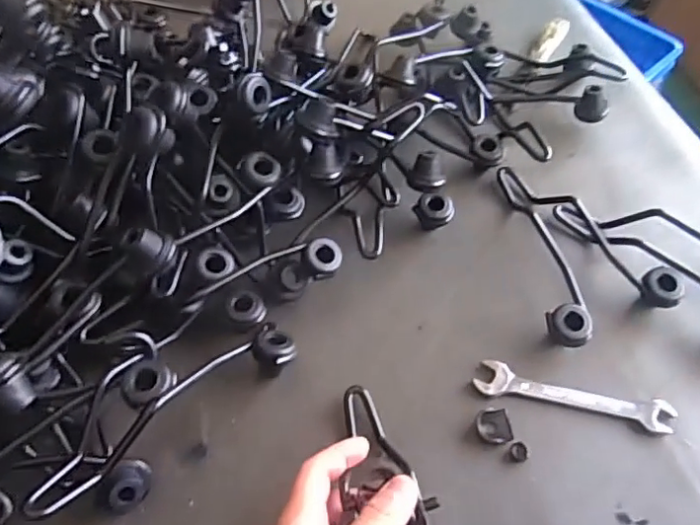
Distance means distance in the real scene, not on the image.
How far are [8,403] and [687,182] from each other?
0.591 meters

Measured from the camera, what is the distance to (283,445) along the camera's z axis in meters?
0.434

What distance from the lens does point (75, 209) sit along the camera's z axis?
0.455 metres

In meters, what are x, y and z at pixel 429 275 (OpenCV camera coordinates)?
(0.071, 0.012, 0.518)

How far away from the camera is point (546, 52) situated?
67.8 centimetres

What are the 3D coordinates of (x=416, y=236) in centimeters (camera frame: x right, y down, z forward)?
(6.2, -2.5, 55.2)

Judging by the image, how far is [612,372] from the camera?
1.471 feet

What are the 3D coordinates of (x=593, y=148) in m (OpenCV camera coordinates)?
(0.248, -0.116, 0.586)

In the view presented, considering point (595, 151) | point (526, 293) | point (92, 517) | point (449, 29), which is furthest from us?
point (449, 29)

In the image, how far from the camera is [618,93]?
0.606 metres

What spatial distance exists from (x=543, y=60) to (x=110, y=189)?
496 millimetres

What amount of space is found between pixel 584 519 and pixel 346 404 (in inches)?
7.25

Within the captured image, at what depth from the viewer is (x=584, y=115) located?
582 mm

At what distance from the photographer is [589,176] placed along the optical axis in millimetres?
568

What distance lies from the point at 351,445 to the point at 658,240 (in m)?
0.335

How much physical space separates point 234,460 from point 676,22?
2.087 m

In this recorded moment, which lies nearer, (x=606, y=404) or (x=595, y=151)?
(x=606, y=404)

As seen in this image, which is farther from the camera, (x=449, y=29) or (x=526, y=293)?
(x=449, y=29)

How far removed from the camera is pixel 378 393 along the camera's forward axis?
0.457 metres

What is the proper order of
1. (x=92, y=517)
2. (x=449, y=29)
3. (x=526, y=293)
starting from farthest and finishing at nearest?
1. (x=449, y=29)
2. (x=526, y=293)
3. (x=92, y=517)

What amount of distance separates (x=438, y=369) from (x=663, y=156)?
12.96 inches

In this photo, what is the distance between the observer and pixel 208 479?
42.9 cm

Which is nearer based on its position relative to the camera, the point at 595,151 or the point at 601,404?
the point at 601,404
